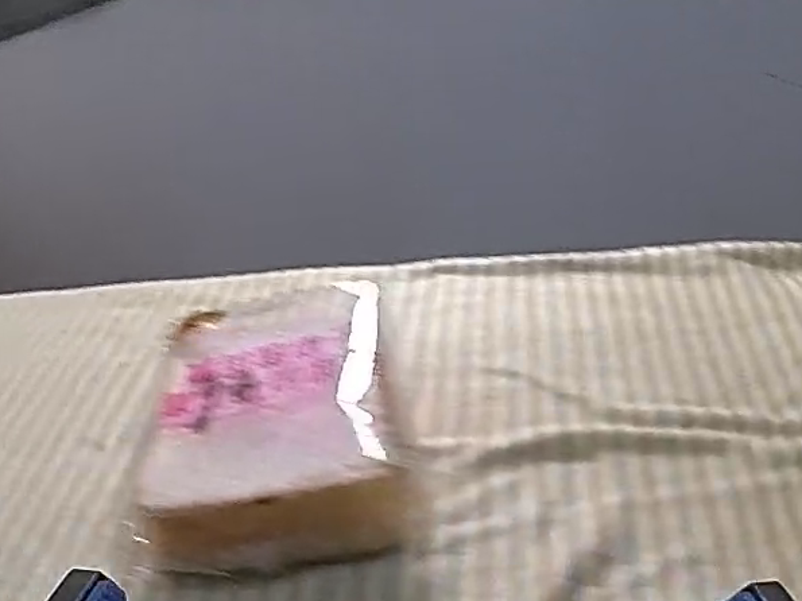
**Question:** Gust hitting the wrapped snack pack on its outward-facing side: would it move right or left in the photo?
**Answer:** Right.

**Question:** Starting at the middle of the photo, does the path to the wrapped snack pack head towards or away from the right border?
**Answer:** Away from.

